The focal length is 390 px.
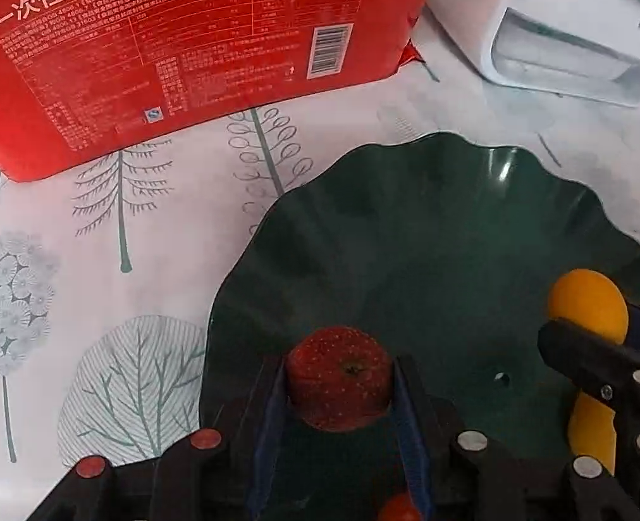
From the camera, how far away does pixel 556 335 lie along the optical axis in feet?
0.379

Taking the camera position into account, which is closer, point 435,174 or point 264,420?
point 264,420

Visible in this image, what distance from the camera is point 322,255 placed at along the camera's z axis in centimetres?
16.3

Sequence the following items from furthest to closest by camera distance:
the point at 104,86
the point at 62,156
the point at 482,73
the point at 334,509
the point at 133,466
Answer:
the point at 482,73 → the point at 62,156 → the point at 104,86 → the point at 334,509 → the point at 133,466

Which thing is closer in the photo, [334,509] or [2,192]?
[334,509]

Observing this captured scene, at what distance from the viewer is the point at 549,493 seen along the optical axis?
0.059 metres

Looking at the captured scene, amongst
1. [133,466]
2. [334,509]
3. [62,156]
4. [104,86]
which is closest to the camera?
[133,466]

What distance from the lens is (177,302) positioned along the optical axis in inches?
6.61

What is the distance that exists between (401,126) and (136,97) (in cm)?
15.2

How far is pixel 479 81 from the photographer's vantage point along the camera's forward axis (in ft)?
0.830

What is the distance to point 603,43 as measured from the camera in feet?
0.600

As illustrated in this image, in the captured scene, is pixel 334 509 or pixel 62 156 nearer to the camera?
pixel 334 509

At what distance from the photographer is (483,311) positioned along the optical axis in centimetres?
16.7

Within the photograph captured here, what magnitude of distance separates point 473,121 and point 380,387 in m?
0.198

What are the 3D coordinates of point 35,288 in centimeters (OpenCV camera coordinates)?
(-15.0, 1.4, 16.4)

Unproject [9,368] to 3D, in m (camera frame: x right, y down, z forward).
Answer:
(-0.158, 0.053, 0.145)

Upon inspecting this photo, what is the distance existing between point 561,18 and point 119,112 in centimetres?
26.4

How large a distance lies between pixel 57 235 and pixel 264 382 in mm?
156

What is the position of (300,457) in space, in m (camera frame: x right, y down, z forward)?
(-0.008, 0.072, 0.131)

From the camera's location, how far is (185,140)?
0.208 metres

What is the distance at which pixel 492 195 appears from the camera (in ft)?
0.607

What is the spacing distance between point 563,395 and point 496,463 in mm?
118

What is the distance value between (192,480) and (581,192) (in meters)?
0.223
